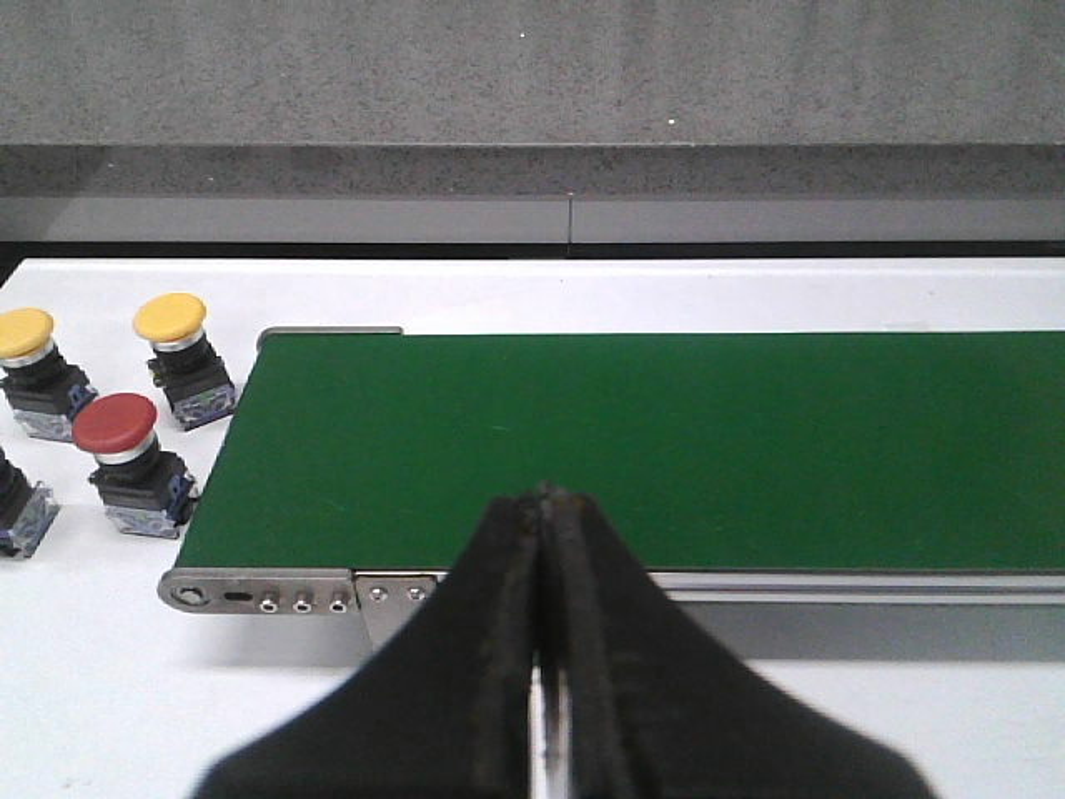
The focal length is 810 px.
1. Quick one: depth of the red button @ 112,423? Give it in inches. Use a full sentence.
Relative to the camera, the red button @ 112,423 sits at a depth of 15.4 inches.
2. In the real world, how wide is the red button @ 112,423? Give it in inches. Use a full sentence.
The red button @ 112,423 has a width of 1.5 inches.
